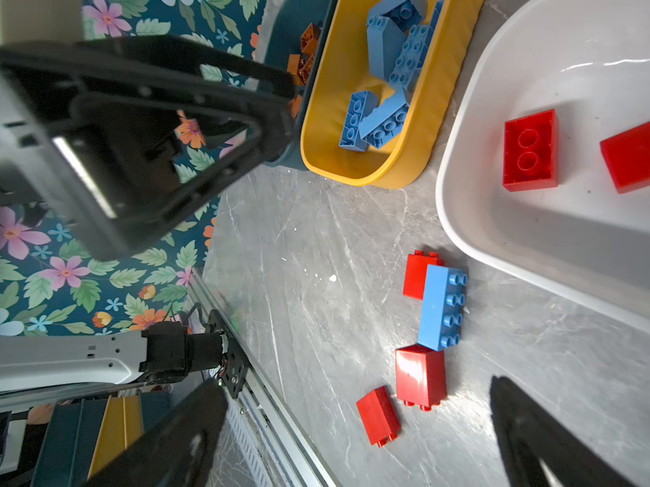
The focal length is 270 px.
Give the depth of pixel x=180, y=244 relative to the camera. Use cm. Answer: 82.1 cm
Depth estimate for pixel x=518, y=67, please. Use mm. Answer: 187 mm
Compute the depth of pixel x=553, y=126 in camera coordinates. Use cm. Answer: 17.4 cm
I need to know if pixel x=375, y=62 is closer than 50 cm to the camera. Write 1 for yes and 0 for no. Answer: 1
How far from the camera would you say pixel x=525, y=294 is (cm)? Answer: 19.7 cm
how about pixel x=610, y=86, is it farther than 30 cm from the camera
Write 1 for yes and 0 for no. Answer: 0
